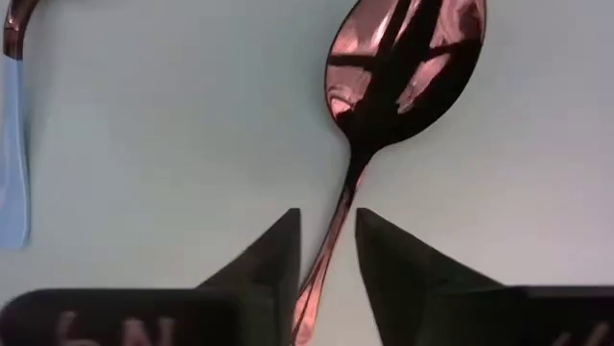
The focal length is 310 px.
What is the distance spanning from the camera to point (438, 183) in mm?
115

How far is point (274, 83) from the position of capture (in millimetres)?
105

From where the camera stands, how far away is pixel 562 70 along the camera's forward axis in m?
0.092

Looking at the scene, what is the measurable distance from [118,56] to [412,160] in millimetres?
109

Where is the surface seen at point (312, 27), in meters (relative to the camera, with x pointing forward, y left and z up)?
(0.095, -0.002, 0.044)

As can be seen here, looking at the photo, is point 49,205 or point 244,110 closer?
point 244,110

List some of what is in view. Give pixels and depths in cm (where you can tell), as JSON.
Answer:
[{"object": "light-blue-handled spoon", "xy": [11, 144]}, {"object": "dark metal spoon", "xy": [403, 66], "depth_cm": 8.3}]

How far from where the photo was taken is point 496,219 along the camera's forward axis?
0.391 feet

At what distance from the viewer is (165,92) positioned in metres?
0.111

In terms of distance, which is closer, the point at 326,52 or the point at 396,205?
the point at 326,52

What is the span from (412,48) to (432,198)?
60 mm

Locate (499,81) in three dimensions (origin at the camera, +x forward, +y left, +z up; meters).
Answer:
(0.096, -0.060, 0.028)

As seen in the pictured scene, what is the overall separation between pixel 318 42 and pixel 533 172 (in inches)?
3.43

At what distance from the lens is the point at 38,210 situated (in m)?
0.146

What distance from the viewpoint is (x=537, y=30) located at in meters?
0.088

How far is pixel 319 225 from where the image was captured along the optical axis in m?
0.131

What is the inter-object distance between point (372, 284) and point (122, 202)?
114 mm

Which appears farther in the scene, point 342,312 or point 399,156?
point 342,312
